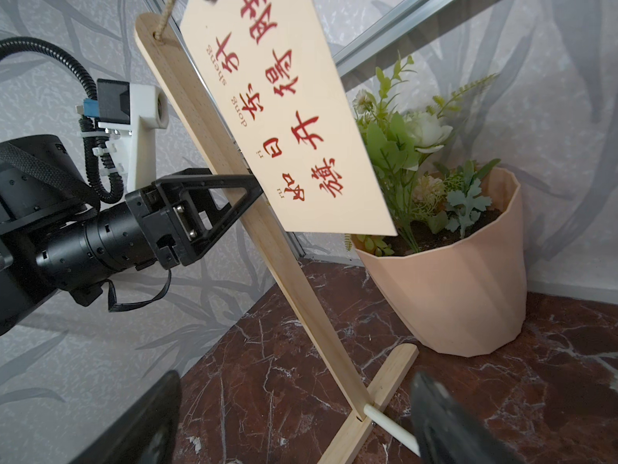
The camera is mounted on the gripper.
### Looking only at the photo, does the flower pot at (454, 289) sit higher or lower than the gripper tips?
higher

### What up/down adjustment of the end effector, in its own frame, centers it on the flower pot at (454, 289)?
down: 9.2 centimetres

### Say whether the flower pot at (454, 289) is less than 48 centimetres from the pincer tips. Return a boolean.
true

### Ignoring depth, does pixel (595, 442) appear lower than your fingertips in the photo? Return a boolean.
true

